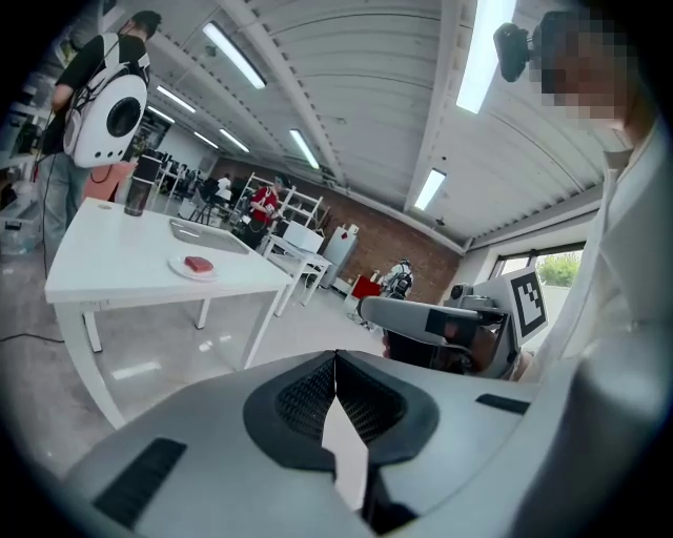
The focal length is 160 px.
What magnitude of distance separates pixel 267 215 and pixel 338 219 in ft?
8.831

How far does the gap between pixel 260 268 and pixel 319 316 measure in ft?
5.810

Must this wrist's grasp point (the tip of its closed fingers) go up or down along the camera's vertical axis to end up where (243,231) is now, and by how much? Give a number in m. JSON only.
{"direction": "up", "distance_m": 0.577}

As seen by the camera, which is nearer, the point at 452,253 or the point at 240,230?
the point at 240,230

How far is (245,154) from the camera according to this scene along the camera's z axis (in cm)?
470.0

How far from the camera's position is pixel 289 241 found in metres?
1.817

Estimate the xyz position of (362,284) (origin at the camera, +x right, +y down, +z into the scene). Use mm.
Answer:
(638, 308, 3608)

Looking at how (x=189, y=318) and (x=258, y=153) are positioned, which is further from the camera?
(x=258, y=153)

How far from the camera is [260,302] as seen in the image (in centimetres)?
177.3

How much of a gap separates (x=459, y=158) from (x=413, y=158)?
76.8 centimetres

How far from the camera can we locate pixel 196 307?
3.579 ft

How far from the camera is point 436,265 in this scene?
3.638 metres

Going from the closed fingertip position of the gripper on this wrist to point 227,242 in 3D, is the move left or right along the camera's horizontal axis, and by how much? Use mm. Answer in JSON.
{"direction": "left", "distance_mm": 547}

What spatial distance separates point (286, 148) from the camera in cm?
382.4

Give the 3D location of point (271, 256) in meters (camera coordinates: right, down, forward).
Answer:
(-0.722, -0.162, 1.763)

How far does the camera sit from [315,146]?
3.073 m

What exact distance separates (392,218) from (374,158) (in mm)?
1721

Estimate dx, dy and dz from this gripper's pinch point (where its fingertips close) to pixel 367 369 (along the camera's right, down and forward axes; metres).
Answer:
(0.011, 0.002, -0.030)

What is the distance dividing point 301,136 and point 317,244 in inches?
85.46

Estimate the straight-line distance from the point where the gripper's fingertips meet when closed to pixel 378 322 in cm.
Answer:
3.7

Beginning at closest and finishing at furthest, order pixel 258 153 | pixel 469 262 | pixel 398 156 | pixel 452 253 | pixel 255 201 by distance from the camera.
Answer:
1. pixel 255 201
2. pixel 398 156
3. pixel 469 262
4. pixel 452 253
5. pixel 258 153

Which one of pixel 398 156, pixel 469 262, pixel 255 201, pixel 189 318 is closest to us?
pixel 189 318

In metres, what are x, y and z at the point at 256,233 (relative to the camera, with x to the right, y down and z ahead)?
(-1.048, -0.498, 1.977)

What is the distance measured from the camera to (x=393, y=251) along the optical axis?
3935mm

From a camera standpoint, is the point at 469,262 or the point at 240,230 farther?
the point at 469,262

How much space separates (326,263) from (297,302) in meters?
0.754

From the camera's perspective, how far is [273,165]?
15.169 feet
